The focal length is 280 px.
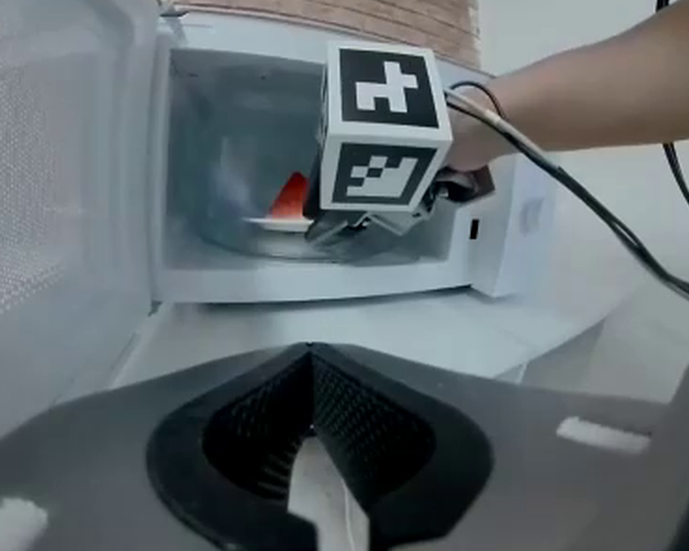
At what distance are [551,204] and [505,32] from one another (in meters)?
0.822

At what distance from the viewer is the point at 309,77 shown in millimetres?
214

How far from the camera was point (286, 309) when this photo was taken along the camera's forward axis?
9.90 inches

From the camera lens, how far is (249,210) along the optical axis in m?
0.447

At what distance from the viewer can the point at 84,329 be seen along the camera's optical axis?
108 millimetres

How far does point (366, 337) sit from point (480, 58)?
1.037 m

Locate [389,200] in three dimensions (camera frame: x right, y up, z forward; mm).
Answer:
(28, 46, 170)

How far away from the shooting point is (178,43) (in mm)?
139

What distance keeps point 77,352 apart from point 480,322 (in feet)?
1.039

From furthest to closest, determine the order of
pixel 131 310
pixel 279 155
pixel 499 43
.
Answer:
1. pixel 499 43
2. pixel 279 155
3. pixel 131 310

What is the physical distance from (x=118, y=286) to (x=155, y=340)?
5.1 centimetres

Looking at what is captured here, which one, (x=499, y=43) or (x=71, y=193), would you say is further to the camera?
(x=499, y=43)

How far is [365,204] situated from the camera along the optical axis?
174mm

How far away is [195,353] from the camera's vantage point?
0.584 ft

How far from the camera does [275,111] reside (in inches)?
15.31

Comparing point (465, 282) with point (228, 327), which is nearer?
point (228, 327)

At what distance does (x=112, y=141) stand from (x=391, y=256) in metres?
0.259

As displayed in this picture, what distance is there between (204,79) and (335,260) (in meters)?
0.226

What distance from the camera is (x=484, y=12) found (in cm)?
66.5

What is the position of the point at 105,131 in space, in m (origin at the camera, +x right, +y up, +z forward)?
(-0.126, 0.070, 0.104)

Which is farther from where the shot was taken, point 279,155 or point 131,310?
point 279,155

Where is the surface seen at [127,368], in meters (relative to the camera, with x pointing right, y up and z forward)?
(-0.130, -0.064, 0.147)

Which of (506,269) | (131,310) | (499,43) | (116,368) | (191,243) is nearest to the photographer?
(116,368)
